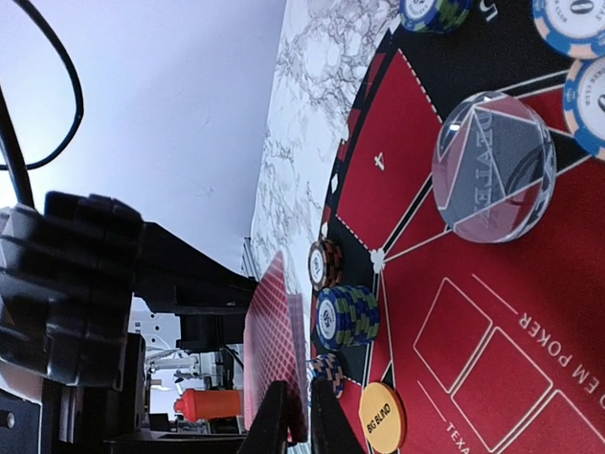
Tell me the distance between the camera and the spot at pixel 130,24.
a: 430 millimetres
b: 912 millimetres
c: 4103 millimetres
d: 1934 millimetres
a
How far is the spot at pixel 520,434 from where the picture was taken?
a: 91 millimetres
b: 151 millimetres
a
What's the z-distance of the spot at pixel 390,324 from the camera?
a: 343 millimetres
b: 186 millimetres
b
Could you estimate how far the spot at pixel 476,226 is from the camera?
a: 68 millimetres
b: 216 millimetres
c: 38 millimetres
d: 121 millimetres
d
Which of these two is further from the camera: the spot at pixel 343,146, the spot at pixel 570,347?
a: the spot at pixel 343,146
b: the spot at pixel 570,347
a
